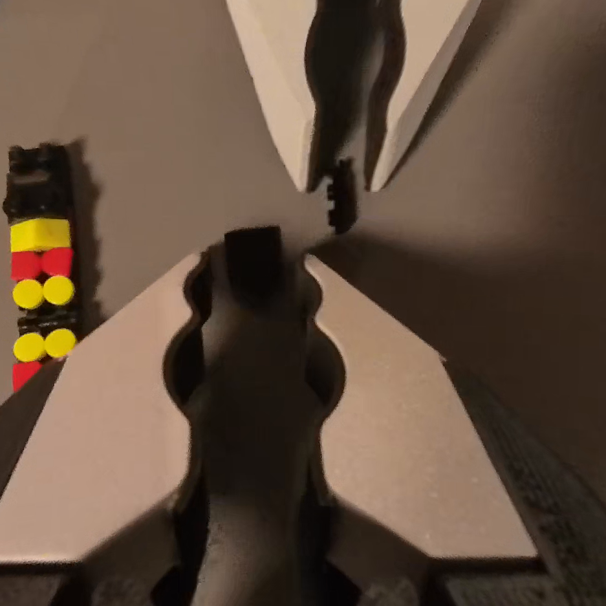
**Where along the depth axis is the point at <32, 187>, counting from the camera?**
14.0 cm.

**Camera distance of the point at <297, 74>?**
13.3 cm.

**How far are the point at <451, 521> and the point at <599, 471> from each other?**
11.0 cm.

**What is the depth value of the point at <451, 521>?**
6.9 cm.

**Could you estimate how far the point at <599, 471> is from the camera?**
15.6 cm.

